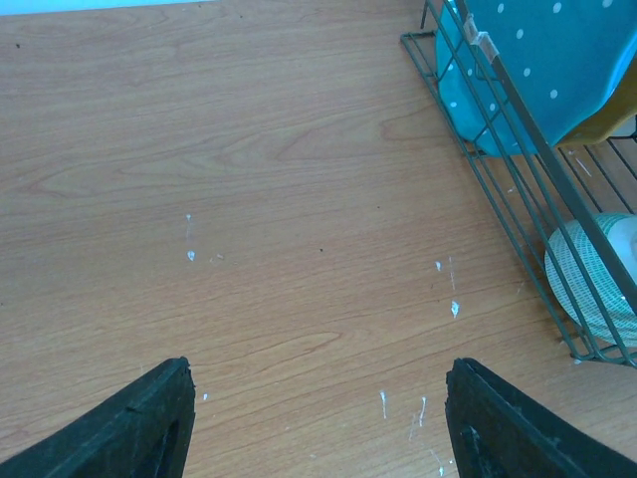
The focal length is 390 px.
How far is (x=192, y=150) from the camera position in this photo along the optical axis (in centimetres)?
34.8

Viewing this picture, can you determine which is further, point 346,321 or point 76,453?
point 346,321

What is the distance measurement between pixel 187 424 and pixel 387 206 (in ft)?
0.937

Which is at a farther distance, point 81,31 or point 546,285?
point 81,31

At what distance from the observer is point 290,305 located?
307 mm

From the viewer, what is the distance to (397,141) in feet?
1.244

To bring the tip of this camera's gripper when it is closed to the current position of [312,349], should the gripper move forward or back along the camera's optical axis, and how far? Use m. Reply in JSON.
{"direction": "forward", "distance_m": 0.202}

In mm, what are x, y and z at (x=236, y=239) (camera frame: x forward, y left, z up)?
(322, 65, 0)

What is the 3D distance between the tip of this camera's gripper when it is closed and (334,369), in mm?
209

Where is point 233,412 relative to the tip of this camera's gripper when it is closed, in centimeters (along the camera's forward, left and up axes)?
(17.9, 5.9, -8.7)

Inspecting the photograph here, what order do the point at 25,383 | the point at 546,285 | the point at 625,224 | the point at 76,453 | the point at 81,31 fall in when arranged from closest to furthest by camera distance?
the point at 76,453 < the point at 25,383 < the point at 625,224 < the point at 546,285 < the point at 81,31

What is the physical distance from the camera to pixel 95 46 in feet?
1.243

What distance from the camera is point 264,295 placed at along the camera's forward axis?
30.8 centimetres

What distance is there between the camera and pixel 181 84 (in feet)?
1.229

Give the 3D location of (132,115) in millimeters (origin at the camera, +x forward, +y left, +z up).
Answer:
(355, 167, 115)

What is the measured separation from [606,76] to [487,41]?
0.264 ft

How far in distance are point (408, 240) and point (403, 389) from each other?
123mm

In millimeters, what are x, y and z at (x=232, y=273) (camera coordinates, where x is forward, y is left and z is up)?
(311, 66, -27)

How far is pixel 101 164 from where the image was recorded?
0.333 metres

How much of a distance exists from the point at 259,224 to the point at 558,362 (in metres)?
0.272

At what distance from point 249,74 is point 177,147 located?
109mm

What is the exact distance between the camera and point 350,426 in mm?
280

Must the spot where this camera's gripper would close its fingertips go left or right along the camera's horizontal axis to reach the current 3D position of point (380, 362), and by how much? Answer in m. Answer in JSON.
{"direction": "right", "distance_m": 0.049}

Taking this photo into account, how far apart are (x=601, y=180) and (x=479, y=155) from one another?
5.24 inches

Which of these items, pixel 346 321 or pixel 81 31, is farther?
pixel 81 31

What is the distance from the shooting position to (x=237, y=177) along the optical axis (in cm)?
34.4

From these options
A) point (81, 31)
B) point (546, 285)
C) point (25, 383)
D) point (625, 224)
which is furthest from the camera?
point (81, 31)
